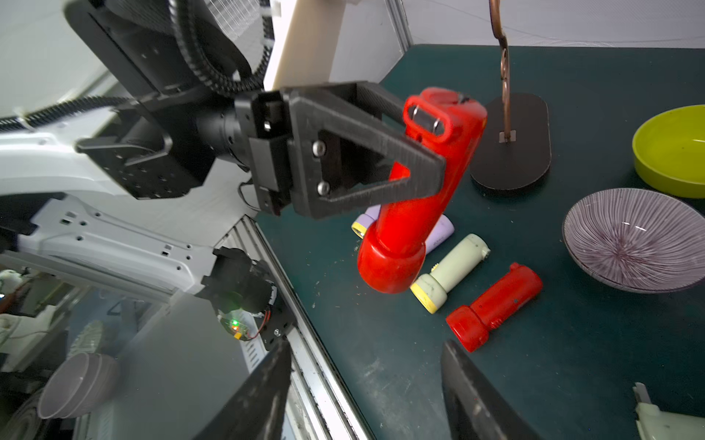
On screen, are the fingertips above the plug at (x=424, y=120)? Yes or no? no
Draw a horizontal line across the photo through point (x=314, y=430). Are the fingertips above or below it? above
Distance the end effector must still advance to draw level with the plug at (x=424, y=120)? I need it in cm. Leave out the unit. 5.7
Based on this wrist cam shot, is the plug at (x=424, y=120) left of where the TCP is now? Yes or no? no
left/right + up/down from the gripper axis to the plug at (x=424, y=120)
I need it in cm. right: 2.8, up: 7.3
